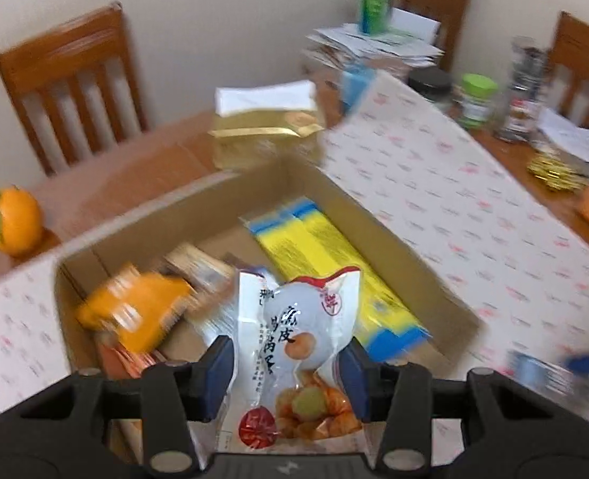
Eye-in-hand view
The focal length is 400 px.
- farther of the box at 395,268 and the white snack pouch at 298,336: box
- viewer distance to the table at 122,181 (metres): 0.482
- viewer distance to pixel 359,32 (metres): 1.127
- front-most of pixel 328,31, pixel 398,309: pixel 398,309
